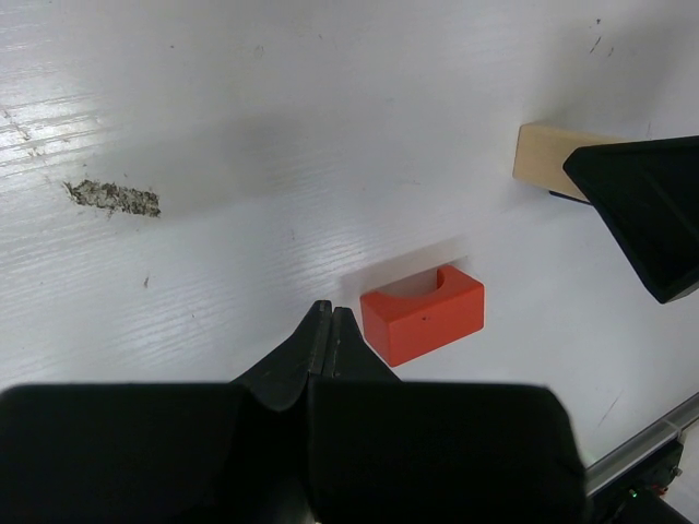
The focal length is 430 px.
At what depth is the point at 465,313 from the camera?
0.226m

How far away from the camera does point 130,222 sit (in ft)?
0.548

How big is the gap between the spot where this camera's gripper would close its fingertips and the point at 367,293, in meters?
0.083

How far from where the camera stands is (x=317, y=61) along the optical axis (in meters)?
0.176

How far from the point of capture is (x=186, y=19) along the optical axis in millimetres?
151

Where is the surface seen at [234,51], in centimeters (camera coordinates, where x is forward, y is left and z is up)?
(16.1, 4.4, 8.1)

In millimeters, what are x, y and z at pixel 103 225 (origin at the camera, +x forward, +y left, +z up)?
(163, 94, 16)

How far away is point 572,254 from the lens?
11.72 inches

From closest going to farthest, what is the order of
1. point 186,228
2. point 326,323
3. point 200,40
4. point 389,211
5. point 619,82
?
point 326,323
point 200,40
point 186,228
point 389,211
point 619,82

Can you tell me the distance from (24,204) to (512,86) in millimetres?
226

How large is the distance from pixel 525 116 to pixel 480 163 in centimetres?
3.7

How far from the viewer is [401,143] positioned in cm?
20.7

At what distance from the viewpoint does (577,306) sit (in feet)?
1.057

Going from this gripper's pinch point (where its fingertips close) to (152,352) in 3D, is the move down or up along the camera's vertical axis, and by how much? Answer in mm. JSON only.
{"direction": "down", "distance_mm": 22}

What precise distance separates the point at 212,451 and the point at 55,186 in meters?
0.156

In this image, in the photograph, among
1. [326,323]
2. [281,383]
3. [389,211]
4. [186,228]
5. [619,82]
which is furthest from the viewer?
[619,82]

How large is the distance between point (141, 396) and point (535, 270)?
289 millimetres

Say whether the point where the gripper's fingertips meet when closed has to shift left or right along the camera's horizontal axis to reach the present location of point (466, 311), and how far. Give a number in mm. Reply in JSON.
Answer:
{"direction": "right", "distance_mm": 68}

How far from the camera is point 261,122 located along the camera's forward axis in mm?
175

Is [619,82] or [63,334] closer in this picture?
[63,334]

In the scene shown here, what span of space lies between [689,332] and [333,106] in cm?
44.5

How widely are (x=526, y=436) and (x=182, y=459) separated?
0.025 m

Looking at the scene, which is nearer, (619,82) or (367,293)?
(367,293)

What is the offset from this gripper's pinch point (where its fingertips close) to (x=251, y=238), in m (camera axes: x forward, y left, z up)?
(0.042, 0.037, 0.029)

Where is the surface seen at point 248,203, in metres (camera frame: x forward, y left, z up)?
(0.185, 0.044, 0.027)

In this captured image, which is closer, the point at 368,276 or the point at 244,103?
the point at 244,103

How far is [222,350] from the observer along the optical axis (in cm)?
20.5
